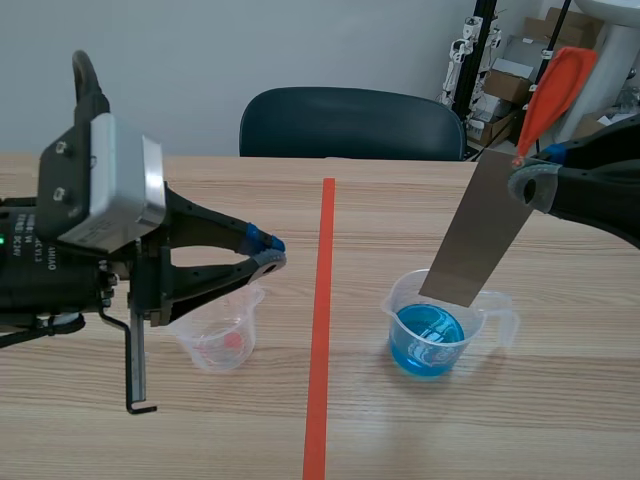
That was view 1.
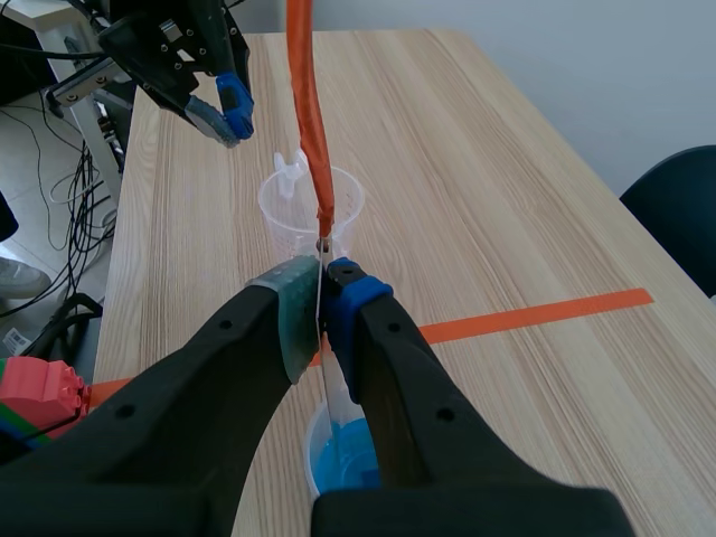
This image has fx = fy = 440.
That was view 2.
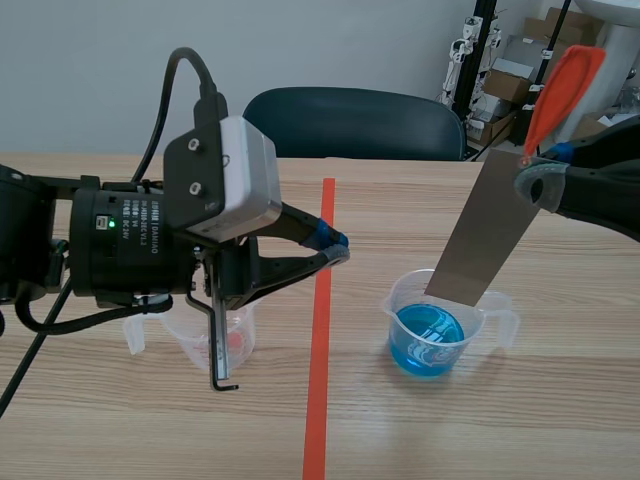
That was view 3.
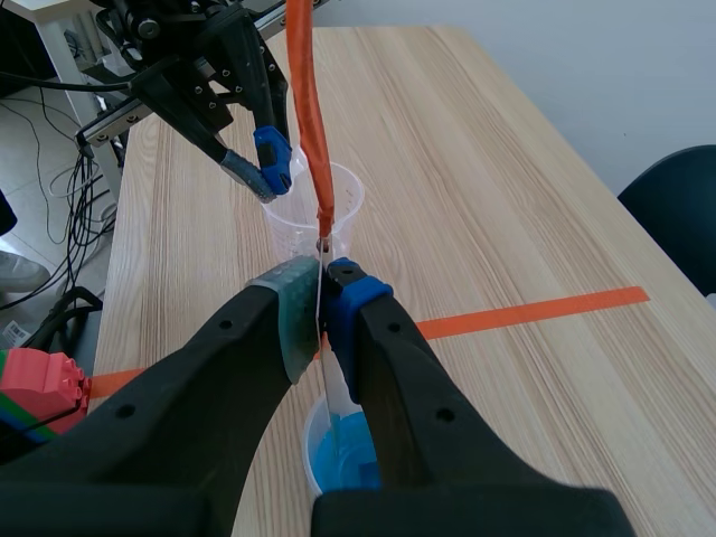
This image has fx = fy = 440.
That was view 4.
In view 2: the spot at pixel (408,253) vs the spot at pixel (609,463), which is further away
the spot at pixel (408,253)
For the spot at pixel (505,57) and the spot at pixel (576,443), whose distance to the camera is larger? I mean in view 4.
the spot at pixel (505,57)
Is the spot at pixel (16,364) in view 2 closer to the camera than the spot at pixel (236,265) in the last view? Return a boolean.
true
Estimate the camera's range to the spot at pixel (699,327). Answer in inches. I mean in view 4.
approx. 17.0 in
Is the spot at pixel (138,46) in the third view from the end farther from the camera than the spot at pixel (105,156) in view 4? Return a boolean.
false
